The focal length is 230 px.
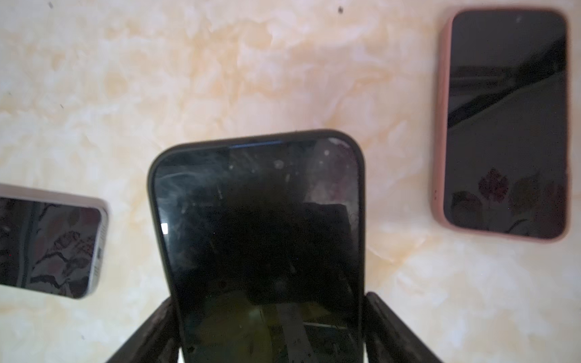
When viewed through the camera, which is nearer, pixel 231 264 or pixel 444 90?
pixel 231 264

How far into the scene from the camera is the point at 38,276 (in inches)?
6.85

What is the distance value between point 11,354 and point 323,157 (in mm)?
307

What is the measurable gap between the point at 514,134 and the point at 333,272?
0.17 m

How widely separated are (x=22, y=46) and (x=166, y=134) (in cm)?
19.4

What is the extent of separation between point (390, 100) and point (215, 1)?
174 millimetres

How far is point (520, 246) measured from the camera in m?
0.17

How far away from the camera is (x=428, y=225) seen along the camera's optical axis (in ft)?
0.56

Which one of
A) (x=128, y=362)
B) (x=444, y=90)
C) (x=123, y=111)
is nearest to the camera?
(x=128, y=362)

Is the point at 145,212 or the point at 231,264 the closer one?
the point at 231,264

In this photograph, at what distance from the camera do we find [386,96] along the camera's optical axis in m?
0.18

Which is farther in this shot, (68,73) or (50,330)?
(68,73)

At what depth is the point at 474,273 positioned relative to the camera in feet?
0.54

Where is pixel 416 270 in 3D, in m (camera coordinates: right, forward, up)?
(0.086, 0.167, -0.058)

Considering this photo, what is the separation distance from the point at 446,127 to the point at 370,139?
48 mm

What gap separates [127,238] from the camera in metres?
0.18

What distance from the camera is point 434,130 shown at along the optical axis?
17.5cm

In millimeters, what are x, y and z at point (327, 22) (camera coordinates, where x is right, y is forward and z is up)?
(30, 189, 124)

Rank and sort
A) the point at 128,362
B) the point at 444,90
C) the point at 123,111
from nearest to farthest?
the point at 128,362 → the point at 444,90 → the point at 123,111

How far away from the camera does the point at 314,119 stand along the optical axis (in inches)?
7.13

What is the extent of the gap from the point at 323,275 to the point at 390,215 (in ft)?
0.36

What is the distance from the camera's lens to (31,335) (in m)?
0.18

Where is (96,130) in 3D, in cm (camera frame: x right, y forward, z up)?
(-17.9, 19.2, 4.4)
